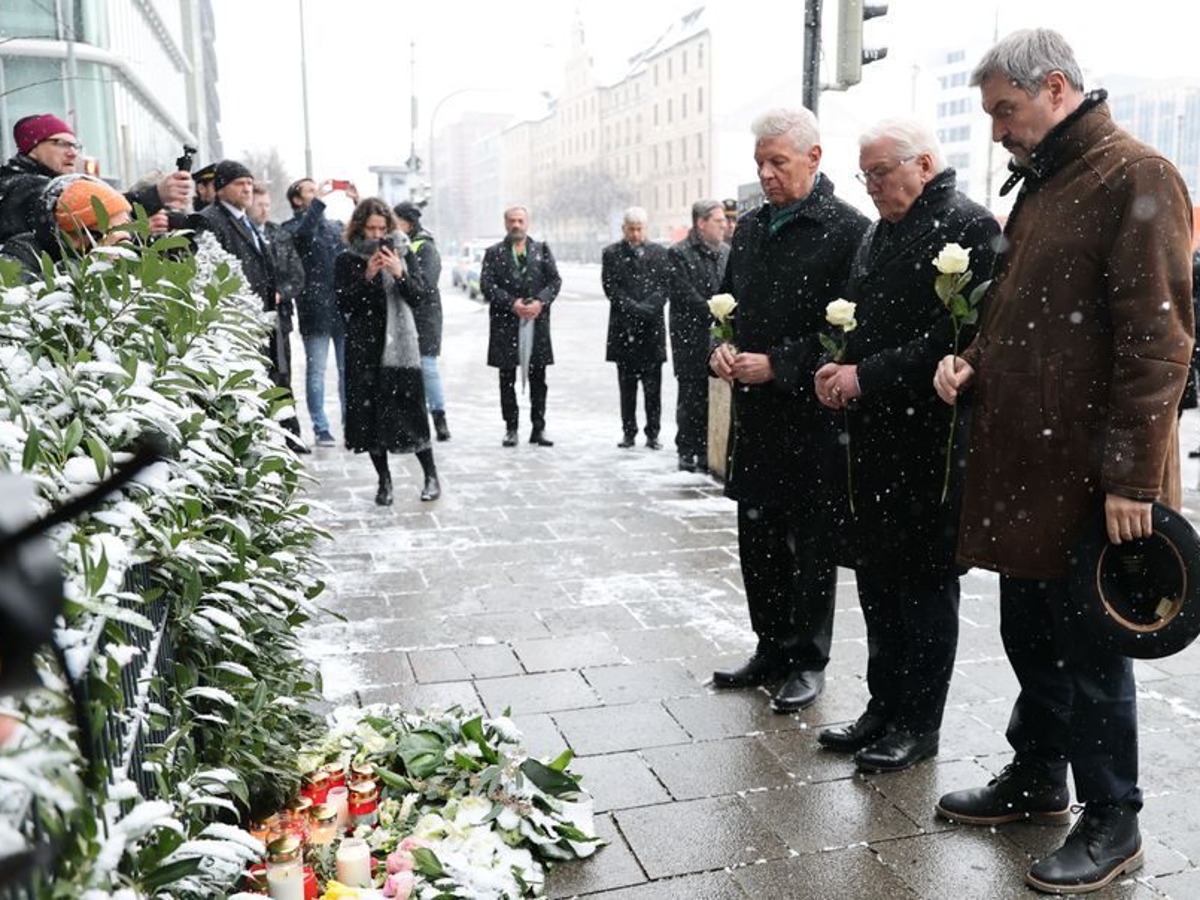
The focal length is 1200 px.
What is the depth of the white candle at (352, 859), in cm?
293.8
